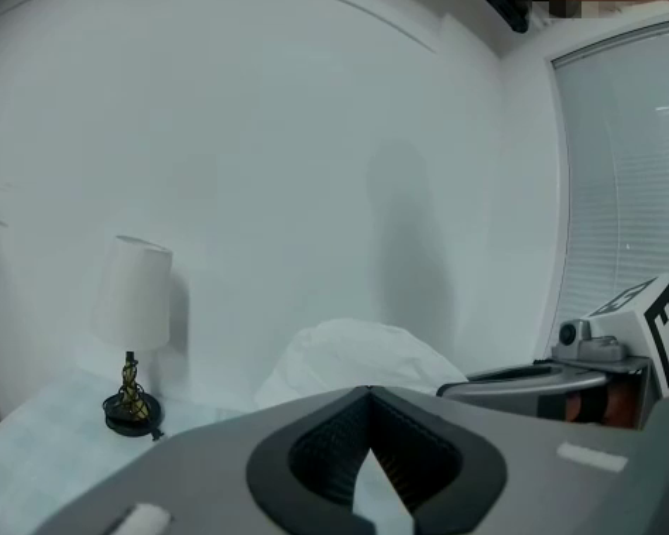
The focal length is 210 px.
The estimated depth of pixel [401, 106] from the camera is 574mm.
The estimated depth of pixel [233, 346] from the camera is 487mm.
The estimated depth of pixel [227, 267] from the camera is 483mm.
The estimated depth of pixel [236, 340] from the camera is 488mm.
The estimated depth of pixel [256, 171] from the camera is 492mm.
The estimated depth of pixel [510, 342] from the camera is 488mm.
